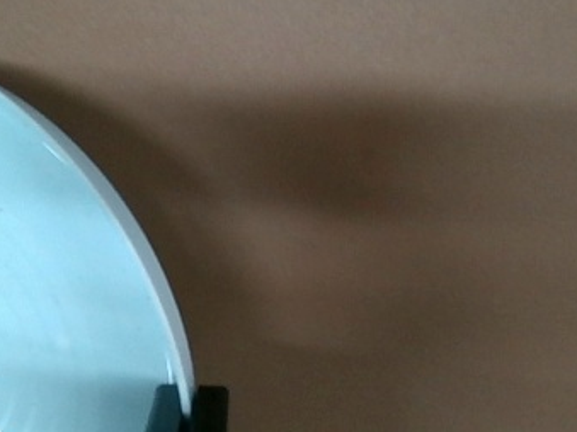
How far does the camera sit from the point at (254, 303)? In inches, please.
7.5
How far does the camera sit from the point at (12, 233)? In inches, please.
6.7
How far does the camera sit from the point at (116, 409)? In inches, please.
7.0
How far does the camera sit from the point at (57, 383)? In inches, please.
7.2
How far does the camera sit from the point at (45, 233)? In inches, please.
6.7
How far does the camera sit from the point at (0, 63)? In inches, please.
6.9
